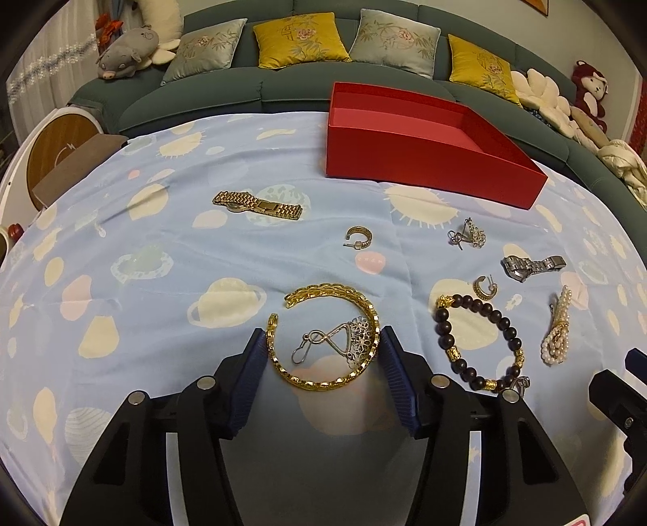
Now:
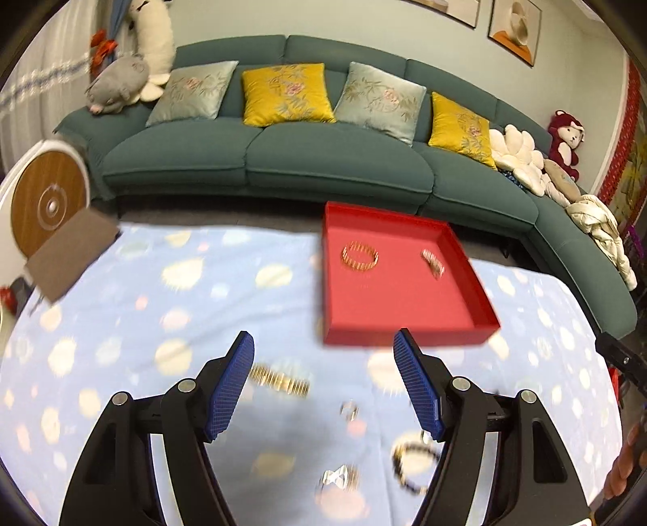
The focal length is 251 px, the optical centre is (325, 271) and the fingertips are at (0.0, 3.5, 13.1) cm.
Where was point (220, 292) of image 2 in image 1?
[216, 149]
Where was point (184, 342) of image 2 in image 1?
[163, 186]
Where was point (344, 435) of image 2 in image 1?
[352, 267]
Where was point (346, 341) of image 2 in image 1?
[354, 172]
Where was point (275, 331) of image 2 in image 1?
[268, 166]
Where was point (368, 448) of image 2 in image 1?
[391, 291]
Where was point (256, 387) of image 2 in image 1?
[234, 212]
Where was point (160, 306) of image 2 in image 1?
[151, 171]
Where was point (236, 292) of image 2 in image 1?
[232, 148]
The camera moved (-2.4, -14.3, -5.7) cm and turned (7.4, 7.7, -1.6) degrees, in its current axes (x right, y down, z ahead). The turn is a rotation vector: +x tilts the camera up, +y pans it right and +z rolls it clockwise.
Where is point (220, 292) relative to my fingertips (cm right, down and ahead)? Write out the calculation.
Same point in image 1: (216, 149)
Lens distortion: too large to triangulate
Estimated depth ≈ 30.8 cm
Right of the camera ≈ -13.7 cm
Down from the camera ≈ 2.7 cm
Offset = (right, down, depth) − fingertips = (-13.7, 2.7, 30.8) − (0.0, 3.5, 13.1) = (-13.7, -0.8, 17.7) cm
Between the fingers? no
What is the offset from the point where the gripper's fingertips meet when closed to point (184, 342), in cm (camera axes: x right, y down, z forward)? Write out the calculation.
Same point in image 1: (163, 186)
Lens distortion: too large to triangulate
Estimated depth ≈ 24.4 cm
Right of the camera ≈ -15.9 cm
Down from the camera ≈ 8.0 cm
Offset = (right, down, depth) − fingertips = (-15.9, 8.0, 24.4) − (0.0, 3.5, 13.1) = (-15.9, 4.5, 11.3) cm
Between the fingers? no
